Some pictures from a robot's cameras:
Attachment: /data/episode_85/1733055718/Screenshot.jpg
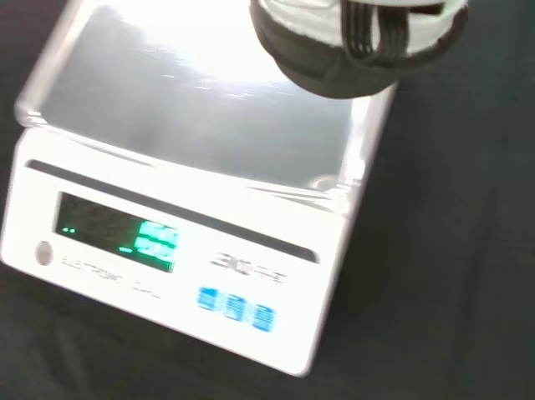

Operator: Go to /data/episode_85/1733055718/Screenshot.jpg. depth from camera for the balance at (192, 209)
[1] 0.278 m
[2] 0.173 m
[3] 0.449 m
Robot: [1] 0.278 m
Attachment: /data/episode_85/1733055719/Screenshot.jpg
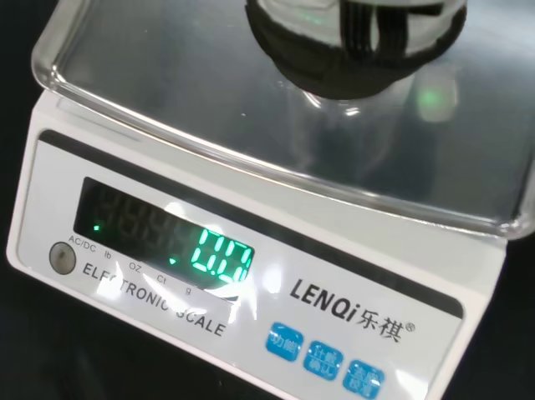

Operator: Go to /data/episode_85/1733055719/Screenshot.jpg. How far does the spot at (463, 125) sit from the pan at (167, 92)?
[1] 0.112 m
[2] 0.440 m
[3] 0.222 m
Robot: [1] 0.112 m
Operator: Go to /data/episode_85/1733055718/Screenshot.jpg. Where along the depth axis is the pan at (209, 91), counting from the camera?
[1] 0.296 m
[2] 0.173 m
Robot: [1] 0.296 m
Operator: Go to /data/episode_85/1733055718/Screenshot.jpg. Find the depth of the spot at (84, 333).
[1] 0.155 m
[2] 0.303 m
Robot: [2] 0.303 m
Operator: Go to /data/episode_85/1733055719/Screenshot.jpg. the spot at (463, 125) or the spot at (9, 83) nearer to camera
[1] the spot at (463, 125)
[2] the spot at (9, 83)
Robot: [1] the spot at (463, 125)
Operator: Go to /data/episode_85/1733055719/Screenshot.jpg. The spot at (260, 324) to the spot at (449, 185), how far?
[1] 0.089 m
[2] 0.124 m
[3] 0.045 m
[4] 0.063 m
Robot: [1] 0.089 m
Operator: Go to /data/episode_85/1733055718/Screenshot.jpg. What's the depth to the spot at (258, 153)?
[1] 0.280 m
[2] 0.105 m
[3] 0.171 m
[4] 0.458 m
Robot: [1] 0.280 m
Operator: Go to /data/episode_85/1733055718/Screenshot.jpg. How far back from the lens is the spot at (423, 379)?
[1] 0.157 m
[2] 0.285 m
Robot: [2] 0.285 m
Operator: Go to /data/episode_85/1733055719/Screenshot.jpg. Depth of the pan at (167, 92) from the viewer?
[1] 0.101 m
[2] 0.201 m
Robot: [2] 0.201 m
